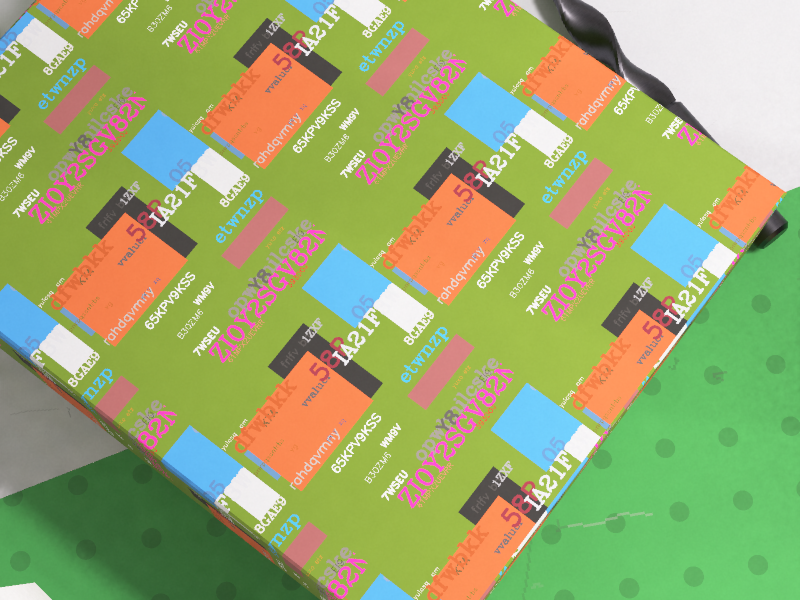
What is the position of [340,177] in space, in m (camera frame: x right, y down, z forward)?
(-0.017, -0.035, 0.484)

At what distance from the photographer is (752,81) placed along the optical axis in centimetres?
55.3

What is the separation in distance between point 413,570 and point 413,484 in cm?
2.3

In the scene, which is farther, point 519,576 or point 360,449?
point 519,576

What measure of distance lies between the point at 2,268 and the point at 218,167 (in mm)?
67

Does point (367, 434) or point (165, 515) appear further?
point (165, 515)

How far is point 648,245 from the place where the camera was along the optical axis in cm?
47.9

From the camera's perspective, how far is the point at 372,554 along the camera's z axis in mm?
455

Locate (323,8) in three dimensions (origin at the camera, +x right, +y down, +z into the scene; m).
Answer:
(-0.023, -0.086, 0.498)

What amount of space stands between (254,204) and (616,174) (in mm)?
104

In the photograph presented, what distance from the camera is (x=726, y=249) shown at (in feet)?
1.570

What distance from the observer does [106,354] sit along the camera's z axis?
46.9 centimetres

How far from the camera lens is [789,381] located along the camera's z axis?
526mm

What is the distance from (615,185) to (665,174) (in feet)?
0.049

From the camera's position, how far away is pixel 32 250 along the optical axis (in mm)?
477

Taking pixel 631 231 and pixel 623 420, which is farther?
pixel 623 420

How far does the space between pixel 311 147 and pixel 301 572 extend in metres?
0.121

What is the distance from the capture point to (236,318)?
0.472 metres

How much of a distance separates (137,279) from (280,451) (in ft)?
0.210

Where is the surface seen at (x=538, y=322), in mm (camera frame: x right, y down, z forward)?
(39, 6, 472)

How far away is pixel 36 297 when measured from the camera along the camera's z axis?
0.473 meters
